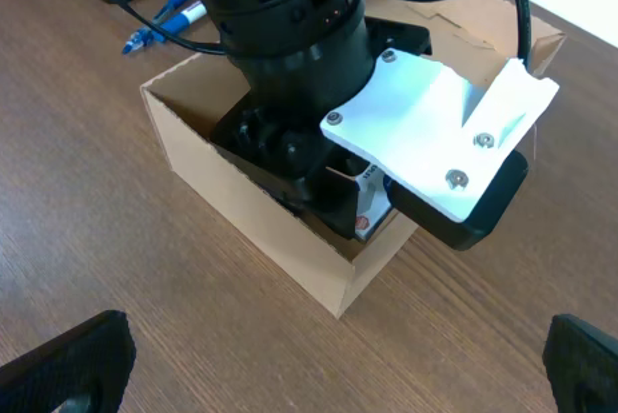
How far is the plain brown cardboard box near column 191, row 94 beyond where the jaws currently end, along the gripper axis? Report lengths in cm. About 25.2 cm.
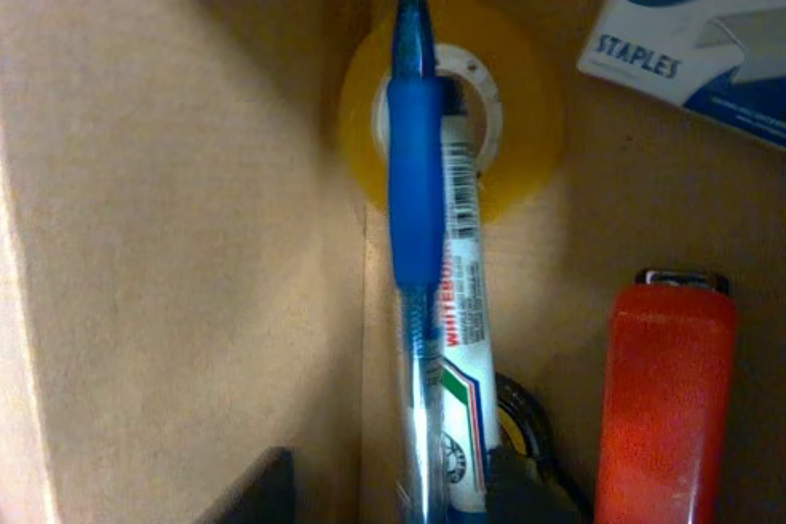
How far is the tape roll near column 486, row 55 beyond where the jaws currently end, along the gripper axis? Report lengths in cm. About 6.1 cm.
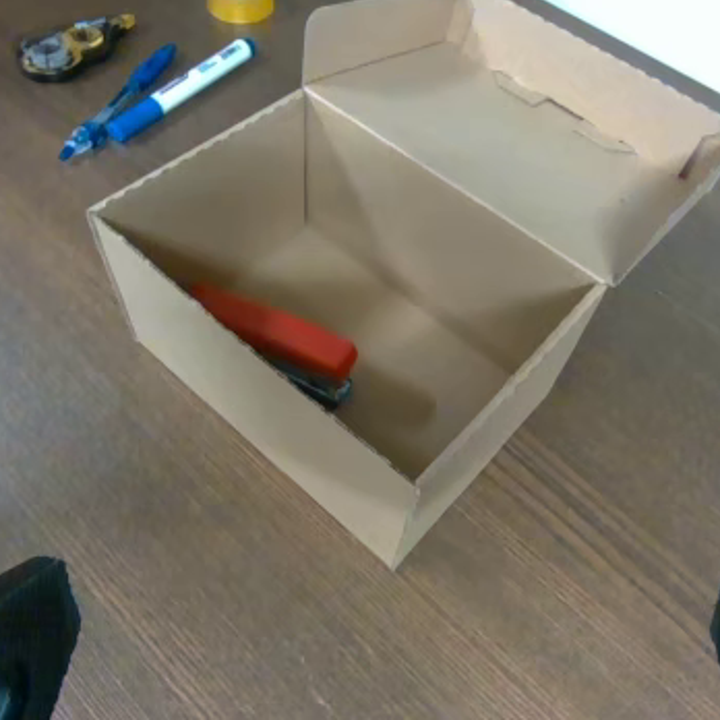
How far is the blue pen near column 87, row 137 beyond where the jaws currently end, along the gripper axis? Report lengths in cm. About 39.6 cm.
